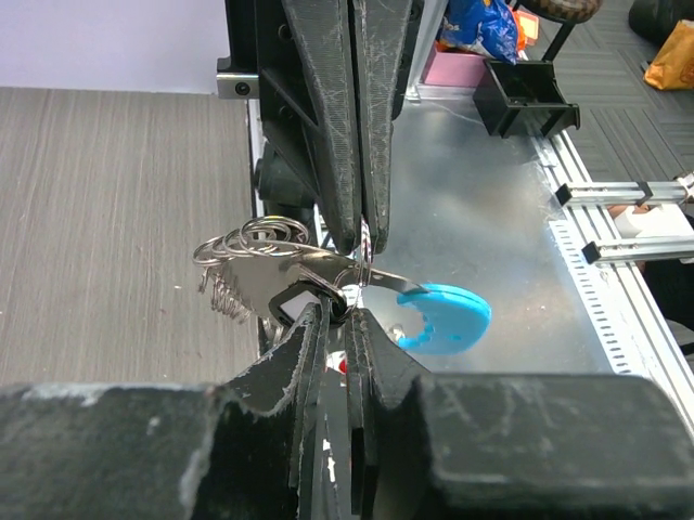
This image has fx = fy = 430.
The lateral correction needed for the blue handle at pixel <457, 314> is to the right.
